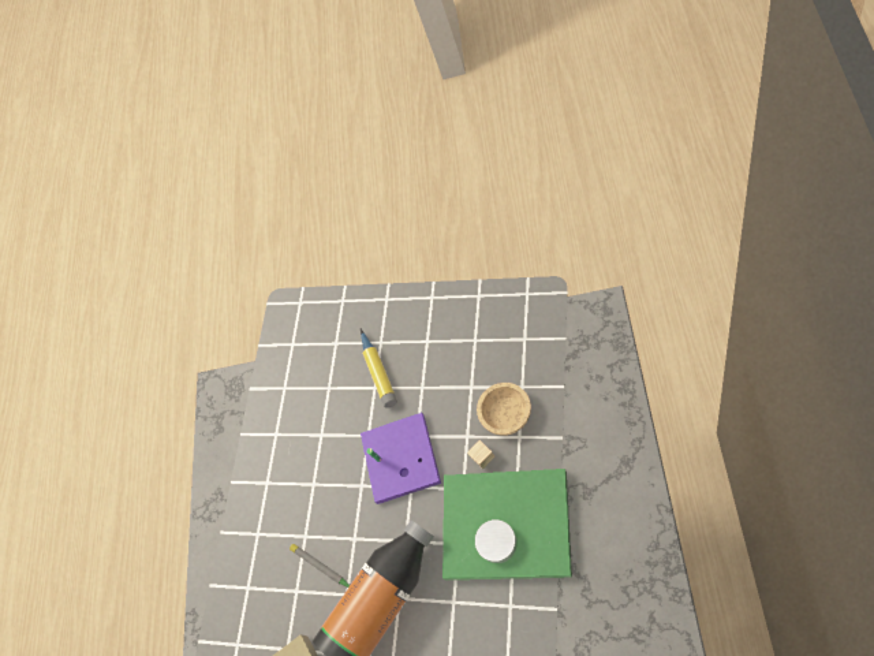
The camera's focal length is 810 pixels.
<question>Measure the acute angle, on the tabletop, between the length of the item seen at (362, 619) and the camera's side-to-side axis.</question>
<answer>54°</answer>
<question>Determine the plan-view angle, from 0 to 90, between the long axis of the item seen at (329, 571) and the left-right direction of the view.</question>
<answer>33°</answer>
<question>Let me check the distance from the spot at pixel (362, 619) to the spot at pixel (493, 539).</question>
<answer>152 mm</answer>
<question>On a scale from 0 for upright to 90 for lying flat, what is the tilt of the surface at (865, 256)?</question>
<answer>0°</answer>
